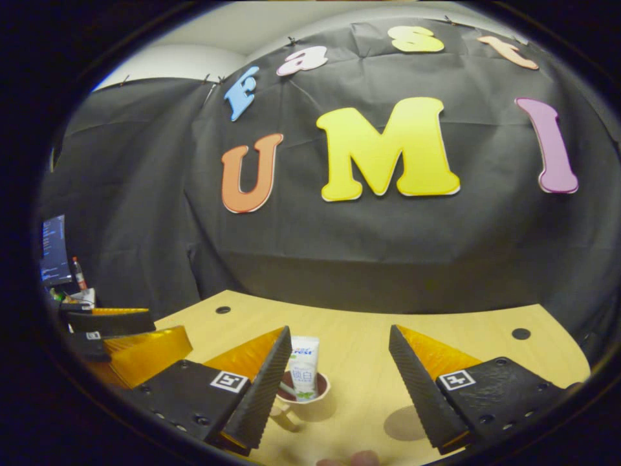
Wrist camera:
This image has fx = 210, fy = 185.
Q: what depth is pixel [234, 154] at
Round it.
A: about 69 cm
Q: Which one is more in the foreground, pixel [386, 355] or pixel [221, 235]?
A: pixel [386, 355]
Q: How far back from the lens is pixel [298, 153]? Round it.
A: about 57 cm
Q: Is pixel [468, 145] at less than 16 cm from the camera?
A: nope
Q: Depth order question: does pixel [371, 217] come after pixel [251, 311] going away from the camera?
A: nope
